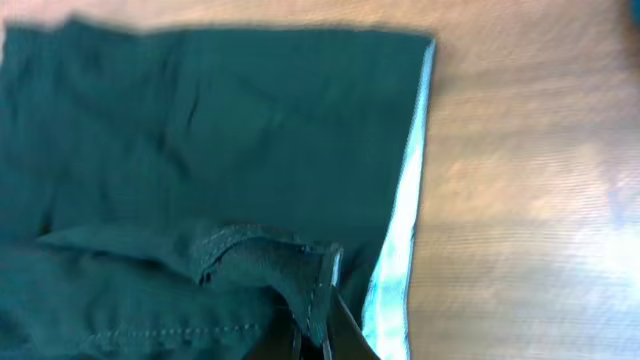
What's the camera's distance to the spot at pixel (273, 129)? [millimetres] 273 millimetres
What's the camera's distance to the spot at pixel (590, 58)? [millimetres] 218 millimetres
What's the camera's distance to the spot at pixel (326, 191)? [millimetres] 250 millimetres
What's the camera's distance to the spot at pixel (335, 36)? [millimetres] 275 millimetres
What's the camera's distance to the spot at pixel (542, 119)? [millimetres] 219 millimetres
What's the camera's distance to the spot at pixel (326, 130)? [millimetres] 260 millimetres
